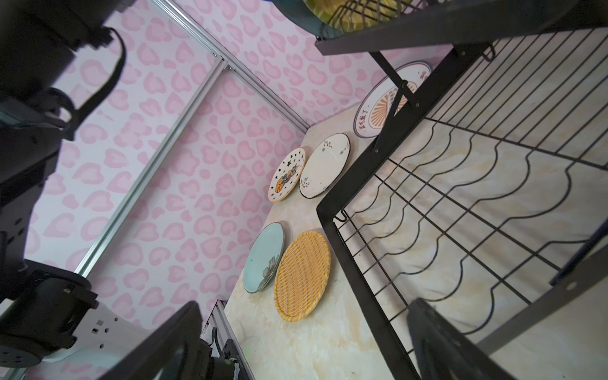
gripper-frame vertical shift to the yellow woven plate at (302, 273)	27 cm down.
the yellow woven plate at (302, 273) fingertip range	39 cm.
